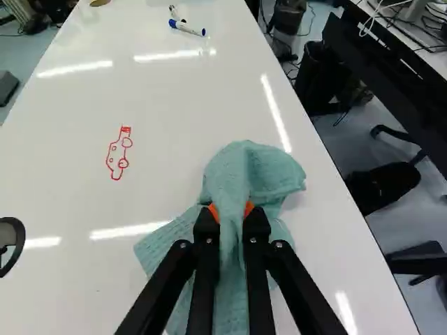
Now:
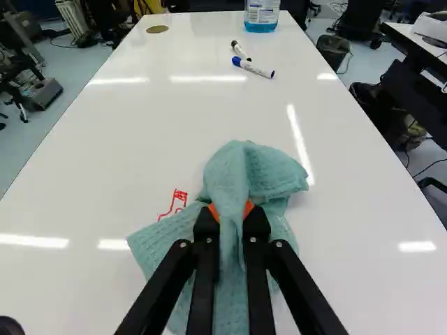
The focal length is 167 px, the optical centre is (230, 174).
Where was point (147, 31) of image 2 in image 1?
[91, 4]
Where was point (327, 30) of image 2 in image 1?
out of view
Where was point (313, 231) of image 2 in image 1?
[221, 138]
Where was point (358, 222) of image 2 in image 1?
[253, 129]
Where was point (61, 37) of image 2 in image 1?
[5, 25]
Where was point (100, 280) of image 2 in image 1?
[72, 183]
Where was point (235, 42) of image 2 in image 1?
[171, 6]
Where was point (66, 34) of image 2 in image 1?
[11, 21]
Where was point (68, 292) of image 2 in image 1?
[50, 193]
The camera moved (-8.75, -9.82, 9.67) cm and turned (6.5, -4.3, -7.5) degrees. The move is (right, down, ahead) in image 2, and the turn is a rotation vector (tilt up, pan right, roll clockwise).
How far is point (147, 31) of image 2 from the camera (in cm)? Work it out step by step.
In image 1: (91, 4)
Lens distortion: too large to triangulate
Depth ≈ 56.5 cm
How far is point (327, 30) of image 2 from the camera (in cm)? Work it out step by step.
In image 1: out of view, so can't triangulate
Depth ≈ 280.7 cm
